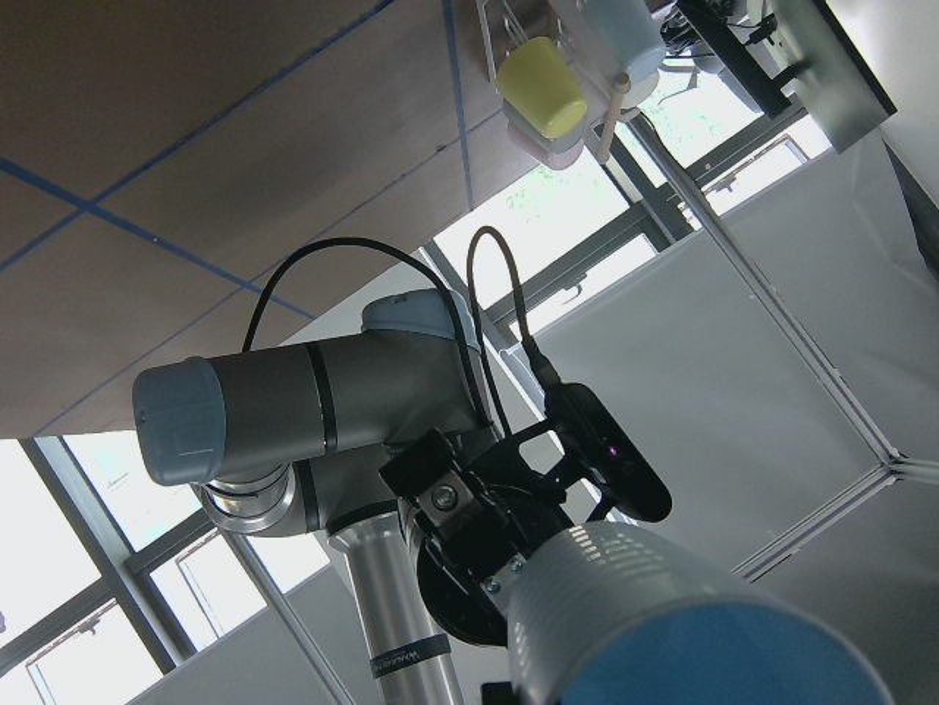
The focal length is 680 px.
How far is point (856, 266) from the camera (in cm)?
275.1
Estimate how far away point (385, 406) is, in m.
0.46
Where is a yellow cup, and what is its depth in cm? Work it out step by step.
Pixel: (536, 81)
Opposite edges: (514, 50), (570, 130)
Apparent size = √((570 − 514)² + (130 − 50)²) = 98 px
True size ≈ 10.1 cm
Distance = focal length × true size / apparent size = 680 × 10.1 / 98 = 70.1 cm
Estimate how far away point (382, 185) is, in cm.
100.5
